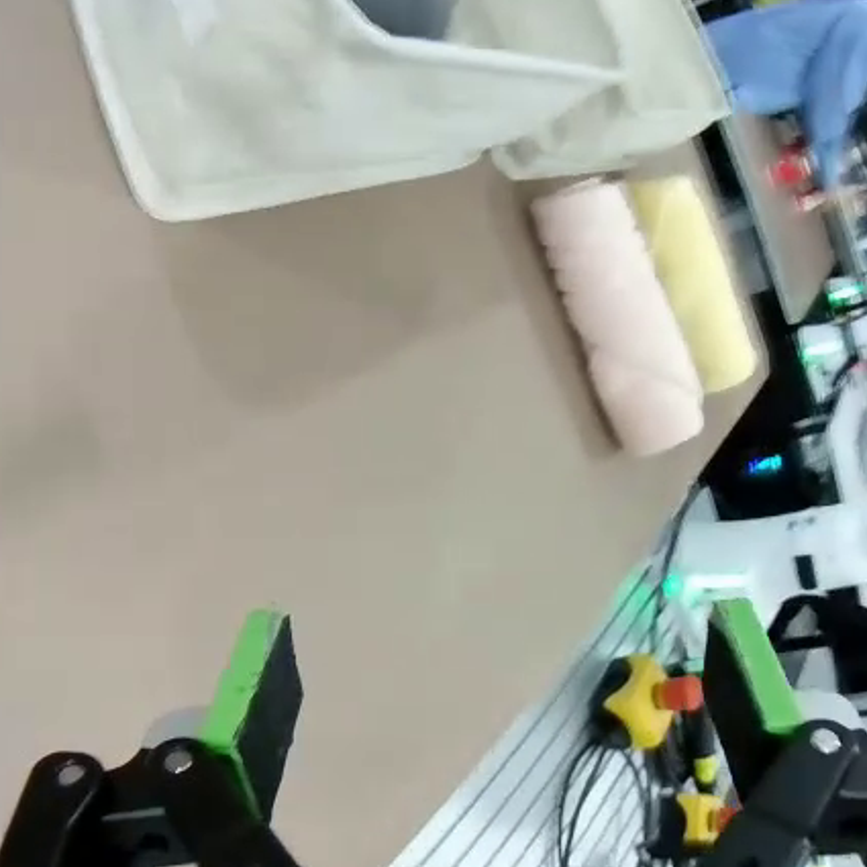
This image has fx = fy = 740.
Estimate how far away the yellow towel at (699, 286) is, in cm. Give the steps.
True span ≈ 21.0 cm
Endpoints: (661, 179), (734, 385)
Span in pixels = √((734 - 661)² + (385 - 179)²) = 219 px
Depth = focal length · true span / span in pixels = 740 · 21.0 / 219 = 71.0 cm
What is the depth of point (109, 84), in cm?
27.4
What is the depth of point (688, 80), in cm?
67.8
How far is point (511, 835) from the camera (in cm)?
59.7
